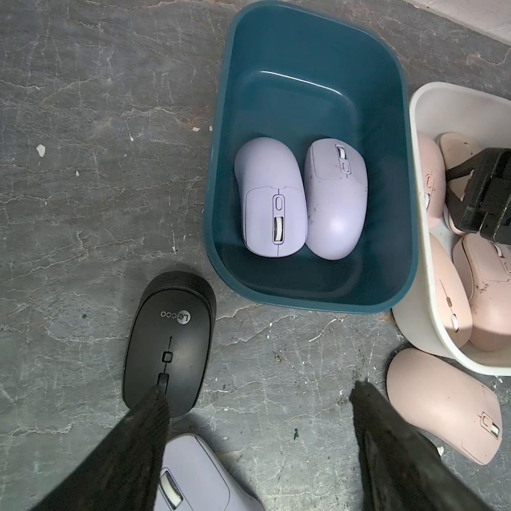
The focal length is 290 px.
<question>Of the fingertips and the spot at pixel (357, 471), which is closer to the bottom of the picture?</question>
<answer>The spot at pixel (357, 471) is nearer the bottom of the picture than the fingertips.</answer>
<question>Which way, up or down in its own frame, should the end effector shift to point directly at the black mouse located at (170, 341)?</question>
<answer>Go down.</answer>
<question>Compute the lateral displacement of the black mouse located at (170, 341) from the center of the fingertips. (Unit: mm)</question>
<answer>I'd say 65mm left.</answer>
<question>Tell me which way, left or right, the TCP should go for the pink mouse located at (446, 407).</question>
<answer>Going by the photo, right.</answer>
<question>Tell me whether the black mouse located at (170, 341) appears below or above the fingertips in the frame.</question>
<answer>The black mouse located at (170, 341) appears above the fingertips in the frame.</answer>
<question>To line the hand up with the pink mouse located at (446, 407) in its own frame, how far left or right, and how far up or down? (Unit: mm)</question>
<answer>Move the gripper 151mm right and 129mm down.</answer>
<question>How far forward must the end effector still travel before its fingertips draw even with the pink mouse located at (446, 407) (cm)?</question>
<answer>9.0cm along the approach axis.</answer>
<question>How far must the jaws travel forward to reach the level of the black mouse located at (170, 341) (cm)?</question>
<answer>Approx. 9.0cm.</answer>
